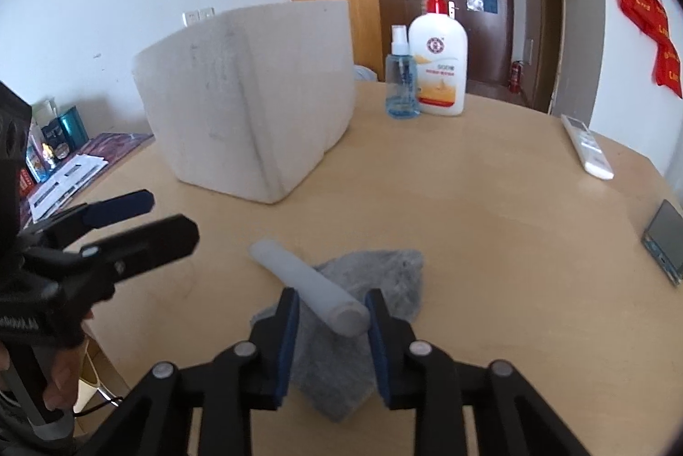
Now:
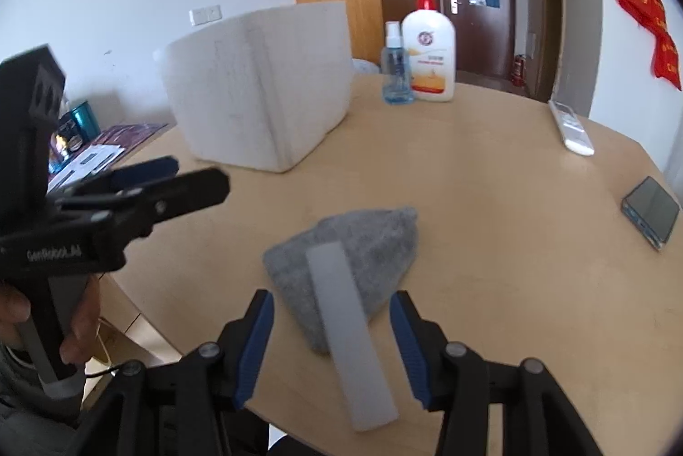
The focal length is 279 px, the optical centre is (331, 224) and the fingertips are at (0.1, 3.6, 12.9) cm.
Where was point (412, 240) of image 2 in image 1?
[416, 292]
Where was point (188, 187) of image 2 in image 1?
[149, 243]
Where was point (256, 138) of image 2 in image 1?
[241, 163]
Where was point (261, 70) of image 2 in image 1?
[245, 82]
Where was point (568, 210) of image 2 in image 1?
[590, 245]
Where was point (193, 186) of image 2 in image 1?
[155, 241]
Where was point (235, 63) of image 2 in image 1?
[214, 73]
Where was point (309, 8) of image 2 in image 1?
[305, 7]
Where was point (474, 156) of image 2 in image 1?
[490, 180]
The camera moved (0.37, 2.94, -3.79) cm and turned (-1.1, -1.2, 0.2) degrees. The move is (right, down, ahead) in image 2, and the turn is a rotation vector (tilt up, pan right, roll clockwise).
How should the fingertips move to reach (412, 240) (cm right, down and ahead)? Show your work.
In image 1: (416, 292)
Lens distortion: too large to triangulate
Depth by eye ≈ 17.5 cm
Right of the camera = (x − centre x) × depth / focal length = (412 − 331) × 17.5 / 279 = 5.1 cm
Down from the camera = (y − centre y) × depth / focal length = (240 − 224) × 17.5 / 279 = 1.0 cm
From the fingertips = (right, down, depth) − fingertips = (5.1, 1.0, 17.5) − (0.1, 3.6, 12.9) = (5.0, -2.6, 4.6) cm
If I closed now, would that point be between the fingertips? no
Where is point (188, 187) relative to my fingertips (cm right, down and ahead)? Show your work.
In image 1: (149, 243)
Lens distortion: too large to triangulate
Depth by eye ≈ 11.0 cm
Right of the camera ≈ -6.3 cm
Down from the camera ≈ -1.6 cm
From the fingertips = (right, down, depth) − fingertips = (-6.3, -1.6, 11.0) − (0.1, 3.6, 12.9) = (-6.4, -5.2, -1.9) cm
If I closed now, would that point be between the fingertips? no
